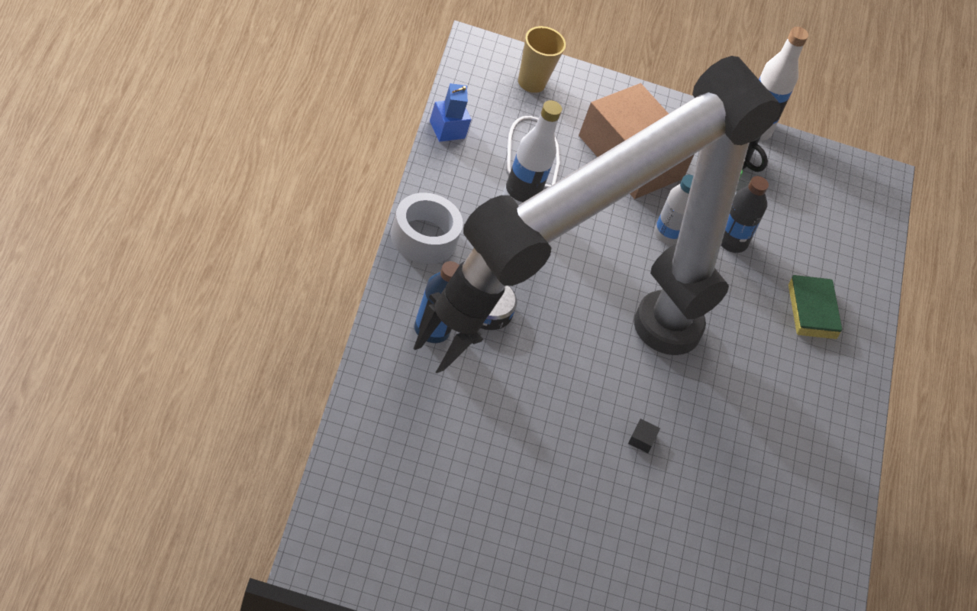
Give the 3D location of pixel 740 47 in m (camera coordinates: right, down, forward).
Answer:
(0.565, -0.579, 4.935)

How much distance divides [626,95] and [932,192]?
4.356 ft

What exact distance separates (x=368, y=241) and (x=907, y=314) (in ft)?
3.703

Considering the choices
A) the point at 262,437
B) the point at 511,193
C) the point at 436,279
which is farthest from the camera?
the point at 262,437

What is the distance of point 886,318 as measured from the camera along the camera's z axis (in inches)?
141.99

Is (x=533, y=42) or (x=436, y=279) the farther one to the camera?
(x=533, y=42)

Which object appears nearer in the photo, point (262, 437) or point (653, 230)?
point (653, 230)

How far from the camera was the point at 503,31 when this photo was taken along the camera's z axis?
188.73 inches

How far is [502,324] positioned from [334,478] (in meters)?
0.402

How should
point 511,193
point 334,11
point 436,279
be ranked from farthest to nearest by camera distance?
point 334,11
point 511,193
point 436,279

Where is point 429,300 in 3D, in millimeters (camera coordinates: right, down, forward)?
(-89, -7, 3296)

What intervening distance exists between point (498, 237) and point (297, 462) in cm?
115.1

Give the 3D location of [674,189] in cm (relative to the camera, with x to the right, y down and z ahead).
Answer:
(30.0, -18.8, 354.3)

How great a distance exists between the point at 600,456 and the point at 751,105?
62.0 centimetres

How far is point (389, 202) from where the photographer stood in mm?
4402

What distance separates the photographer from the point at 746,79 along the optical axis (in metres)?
2.999

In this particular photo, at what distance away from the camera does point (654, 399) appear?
3387mm

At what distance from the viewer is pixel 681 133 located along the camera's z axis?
2981 mm

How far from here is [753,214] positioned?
355.1 centimetres

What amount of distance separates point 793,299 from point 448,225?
1.893 feet

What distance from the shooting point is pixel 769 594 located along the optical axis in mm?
3204

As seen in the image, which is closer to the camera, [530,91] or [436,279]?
[436,279]

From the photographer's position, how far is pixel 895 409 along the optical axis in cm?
435.8
